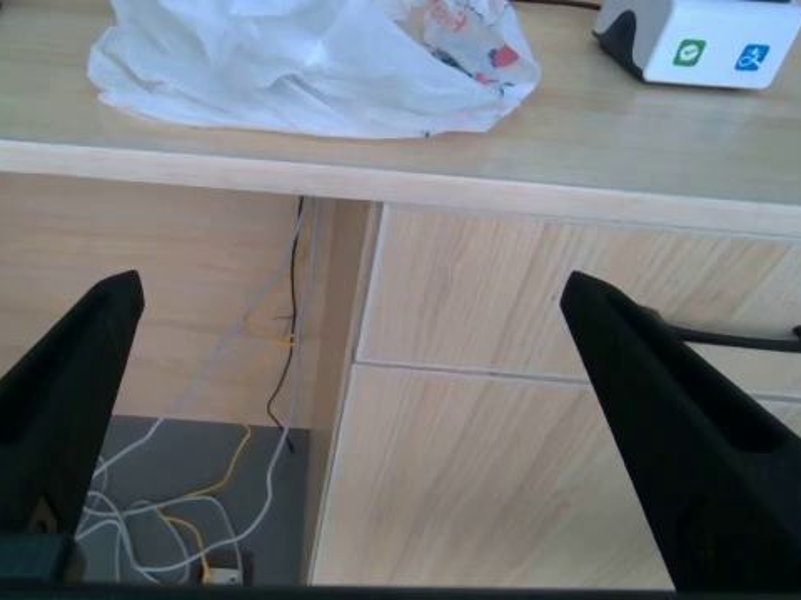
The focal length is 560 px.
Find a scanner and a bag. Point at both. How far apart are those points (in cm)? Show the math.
Scanner: at (701, 39), depth ≈ 39.6 cm
Bag: at (317, 67), depth ≈ 24.6 cm
Offset across the image ≈ 28.4 cm
Depth offset = 39.6 - 24.6 = 15.0 cm
Total distance = sqrt(offset across the image^2 + depth offset^2) = sqrt(28.4^2 + 15.0^2) = 32.1 cm
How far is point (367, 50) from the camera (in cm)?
23.8
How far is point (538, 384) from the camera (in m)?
0.402
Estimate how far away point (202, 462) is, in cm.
120.6
